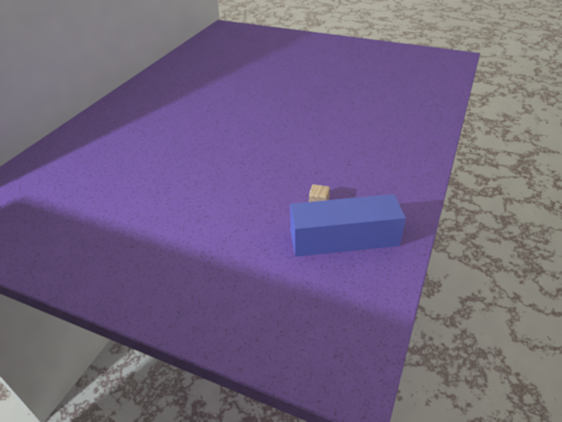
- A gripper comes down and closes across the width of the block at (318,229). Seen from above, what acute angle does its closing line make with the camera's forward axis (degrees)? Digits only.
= 6
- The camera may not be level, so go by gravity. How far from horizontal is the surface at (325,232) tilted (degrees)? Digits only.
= 90
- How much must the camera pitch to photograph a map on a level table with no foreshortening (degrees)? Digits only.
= 48
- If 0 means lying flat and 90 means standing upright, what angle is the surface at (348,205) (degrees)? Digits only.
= 0
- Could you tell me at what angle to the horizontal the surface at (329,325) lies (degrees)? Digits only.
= 0
